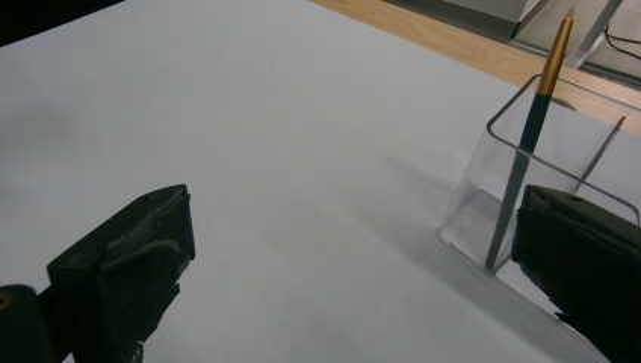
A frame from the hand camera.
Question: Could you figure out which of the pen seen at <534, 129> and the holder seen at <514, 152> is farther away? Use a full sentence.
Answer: From the camera's viewpoint, the farther of the pen seen at <534, 129> and the holder seen at <514, 152> is the pen.

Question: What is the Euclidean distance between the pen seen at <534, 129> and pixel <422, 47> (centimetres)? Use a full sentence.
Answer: The pen seen at <534, 129> and pixel <422, 47> are 23 cm apart.

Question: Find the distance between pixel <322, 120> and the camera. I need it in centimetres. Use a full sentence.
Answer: Pixel <322, 120> is at a depth of 30 cm.

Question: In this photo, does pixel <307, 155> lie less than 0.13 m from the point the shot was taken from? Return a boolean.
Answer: false

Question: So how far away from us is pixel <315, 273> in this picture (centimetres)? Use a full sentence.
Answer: In this image, the depth of pixel <315, 273> is roughly 22 cm.

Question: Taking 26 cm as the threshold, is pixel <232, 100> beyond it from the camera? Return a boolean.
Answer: true

